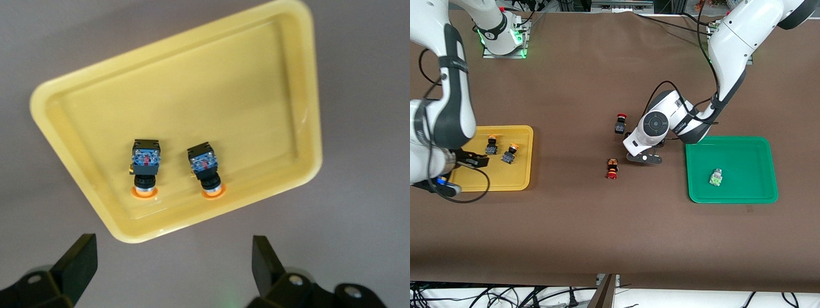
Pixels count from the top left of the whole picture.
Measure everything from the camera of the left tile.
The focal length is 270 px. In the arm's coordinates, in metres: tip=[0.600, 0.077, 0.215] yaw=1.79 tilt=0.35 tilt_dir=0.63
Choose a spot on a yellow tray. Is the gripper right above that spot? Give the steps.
Yellow tray: at (200, 95)
Spot straight below the gripper: (161, 123)
Error right in the image ≈ 0.053 m
Error up in the image ≈ 0.035 m
Image right, in the arm's axes = (cos(yaw), sin(yaw)) = (cos(1.79), sin(1.79)) = (-0.217, 0.976)
Image up, in the arm's axes = (-sin(yaw), cos(yaw)) = (-0.976, -0.217)
Move = error right · image right + error up · image up = 0.053 · (-0.217, 0.976) + 0.035 · (-0.976, -0.217) = (-0.046, 0.044) m
Target = tip + move = (0.600, 0.077) + (-0.046, 0.044) = (0.554, 0.121) m
Length of the move = √((-0.046)² + 0.044²) = 0.064 m
Lined up (within 0.02 m)? 0.064 ≥ 0.02, so no
